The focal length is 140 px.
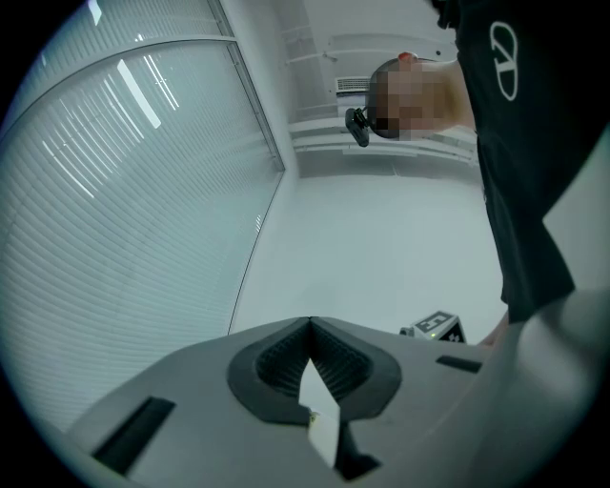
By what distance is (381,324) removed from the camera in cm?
72.3

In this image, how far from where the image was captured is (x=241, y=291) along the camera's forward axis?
0.74m

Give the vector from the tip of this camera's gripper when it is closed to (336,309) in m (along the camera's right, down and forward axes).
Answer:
(0.185, 0.344, 0.719)

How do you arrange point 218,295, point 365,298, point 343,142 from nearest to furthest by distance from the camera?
point 218,295 → point 365,298 → point 343,142

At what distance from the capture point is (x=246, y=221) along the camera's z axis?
0.81 meters

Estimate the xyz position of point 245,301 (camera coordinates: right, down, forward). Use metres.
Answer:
(-0.345, 0.328, 0.761)

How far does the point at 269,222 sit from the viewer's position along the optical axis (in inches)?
39.86

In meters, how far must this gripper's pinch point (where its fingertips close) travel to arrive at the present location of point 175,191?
0.61

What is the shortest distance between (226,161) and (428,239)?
1.44 m

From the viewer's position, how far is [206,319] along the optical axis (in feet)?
1.71

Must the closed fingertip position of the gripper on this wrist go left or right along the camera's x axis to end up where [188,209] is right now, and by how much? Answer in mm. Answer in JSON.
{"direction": "left", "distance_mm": 463}

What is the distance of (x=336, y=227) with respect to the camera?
3.739ft

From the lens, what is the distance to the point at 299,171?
160.7cm

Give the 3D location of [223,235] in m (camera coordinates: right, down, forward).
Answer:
(-0.399, -0.044, 0.644)

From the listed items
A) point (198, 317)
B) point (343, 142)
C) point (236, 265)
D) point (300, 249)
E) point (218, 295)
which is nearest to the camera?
point (198, 317)

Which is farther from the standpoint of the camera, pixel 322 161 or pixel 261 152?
pixel 322 161

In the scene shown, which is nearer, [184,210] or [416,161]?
[184,210]

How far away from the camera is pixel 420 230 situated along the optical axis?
0.96 m

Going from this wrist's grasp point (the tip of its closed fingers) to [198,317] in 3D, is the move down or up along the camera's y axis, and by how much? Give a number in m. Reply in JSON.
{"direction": "down", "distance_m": 0.256}

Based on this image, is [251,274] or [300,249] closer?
[251,274]

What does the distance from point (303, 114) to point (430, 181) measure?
5.640ft

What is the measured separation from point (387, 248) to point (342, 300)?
49.7 cm

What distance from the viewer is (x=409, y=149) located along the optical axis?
3.721 feet

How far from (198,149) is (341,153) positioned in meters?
1.80

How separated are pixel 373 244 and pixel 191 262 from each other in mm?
1082

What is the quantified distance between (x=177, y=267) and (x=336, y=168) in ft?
5.71

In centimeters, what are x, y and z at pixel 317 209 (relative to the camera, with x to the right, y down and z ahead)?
(11.3, -32.6, 128.4)
